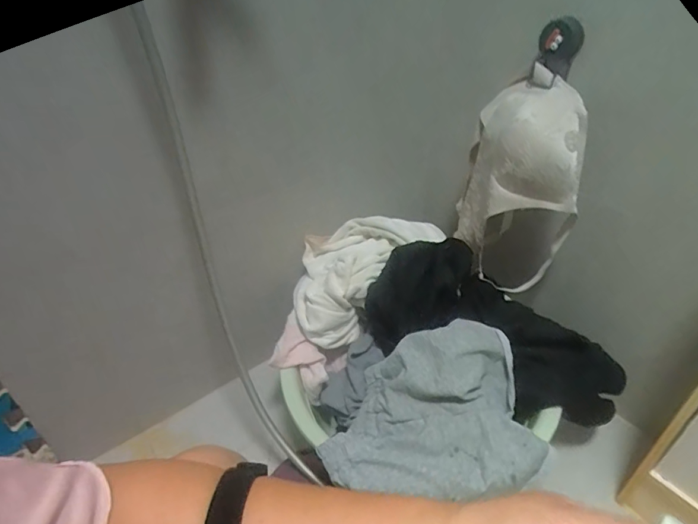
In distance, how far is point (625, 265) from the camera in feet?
2.46

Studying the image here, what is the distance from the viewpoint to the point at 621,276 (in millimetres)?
763

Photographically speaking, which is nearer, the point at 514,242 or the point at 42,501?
the point at 42,501

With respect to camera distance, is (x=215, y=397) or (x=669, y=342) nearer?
(x=669, y=342)

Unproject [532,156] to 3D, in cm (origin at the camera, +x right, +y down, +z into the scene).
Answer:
(27.2, -15.6, 65.8)

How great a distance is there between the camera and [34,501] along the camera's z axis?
0.710 ft

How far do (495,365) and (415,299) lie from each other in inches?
6.36

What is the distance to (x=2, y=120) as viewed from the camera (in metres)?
0.50

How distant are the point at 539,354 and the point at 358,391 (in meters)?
0.30

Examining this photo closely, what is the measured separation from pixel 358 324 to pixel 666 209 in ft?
1.71

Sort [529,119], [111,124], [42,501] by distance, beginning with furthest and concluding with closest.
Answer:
1. [529,119]
2. [111,124]
3. [42,501]

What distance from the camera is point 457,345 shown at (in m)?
0.66

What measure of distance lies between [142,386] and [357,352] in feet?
1.29

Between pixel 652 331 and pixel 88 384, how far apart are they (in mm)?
949

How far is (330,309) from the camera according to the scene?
75.6 cm

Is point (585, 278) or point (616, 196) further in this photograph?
point (585, 278)

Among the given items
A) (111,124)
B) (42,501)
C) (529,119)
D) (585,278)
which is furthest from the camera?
(585,278)

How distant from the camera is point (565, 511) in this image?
0.22 m

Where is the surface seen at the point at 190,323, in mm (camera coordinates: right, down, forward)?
(-265, 103, 744)

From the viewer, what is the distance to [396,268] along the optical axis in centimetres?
76.9

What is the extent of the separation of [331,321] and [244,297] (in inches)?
9.24

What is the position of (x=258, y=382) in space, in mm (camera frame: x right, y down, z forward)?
(-194, 257, 948)

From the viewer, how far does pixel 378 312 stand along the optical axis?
0.76 metres
